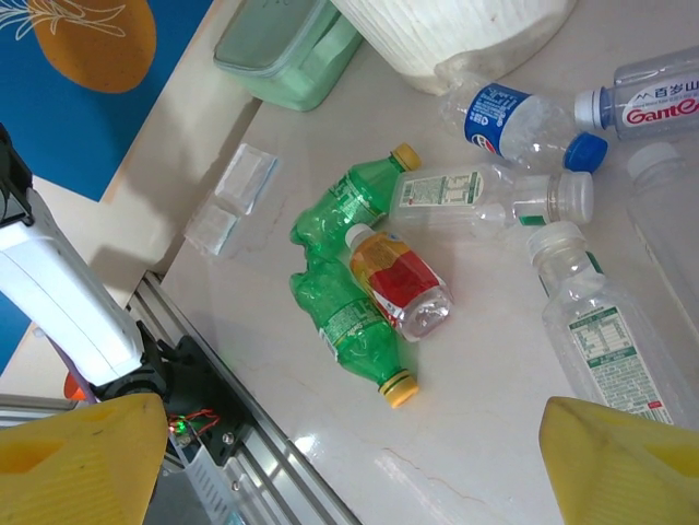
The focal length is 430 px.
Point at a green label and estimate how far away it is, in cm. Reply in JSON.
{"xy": [353, 205], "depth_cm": 43.7}
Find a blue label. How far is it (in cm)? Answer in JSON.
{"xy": [494, 104], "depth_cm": 36.8}
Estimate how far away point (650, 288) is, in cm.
30.0
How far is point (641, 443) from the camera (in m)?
0.07
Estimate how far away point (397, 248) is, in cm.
38.6
